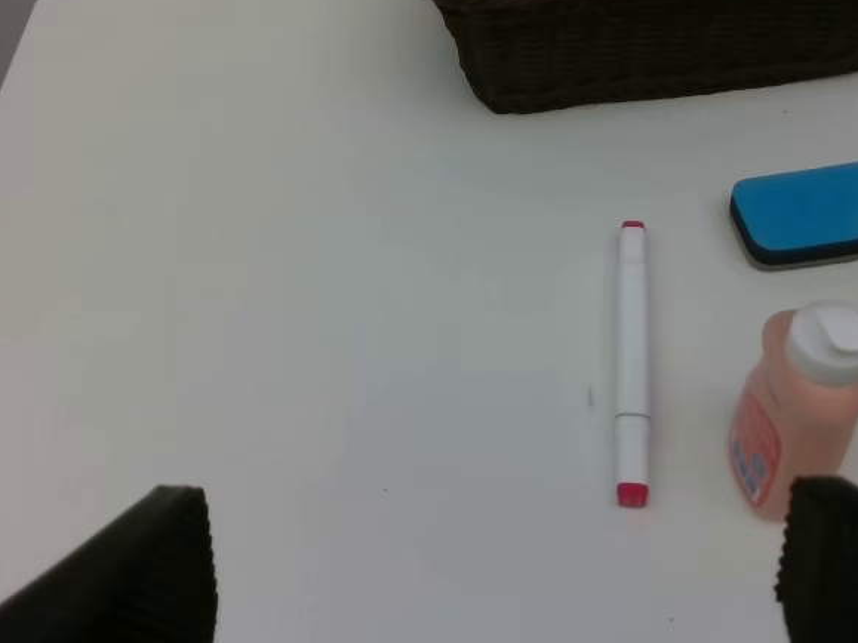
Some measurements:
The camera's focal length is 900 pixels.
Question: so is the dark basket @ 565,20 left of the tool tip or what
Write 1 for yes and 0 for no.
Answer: 0

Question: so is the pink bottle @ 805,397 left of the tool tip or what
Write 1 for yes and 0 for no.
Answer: 0

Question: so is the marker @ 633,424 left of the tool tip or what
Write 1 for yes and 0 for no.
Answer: 0

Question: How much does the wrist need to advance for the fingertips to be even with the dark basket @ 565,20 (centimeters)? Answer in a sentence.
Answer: The dark basket @ 565,20 lies ahead of the gripper tips, along the gripper axis, by 37.3 centimeters.

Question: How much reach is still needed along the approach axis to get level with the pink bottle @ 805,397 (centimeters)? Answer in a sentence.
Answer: The remaining forward travel before the fingers are even with the pink bottle @ 805,397 is 16.5 centimeters.

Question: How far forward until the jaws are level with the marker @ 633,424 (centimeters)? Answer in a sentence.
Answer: The forward offset of the marker @ 633,424 from the gripper's fingertips along the gripper's pointing direction is 23.2 centimeters.

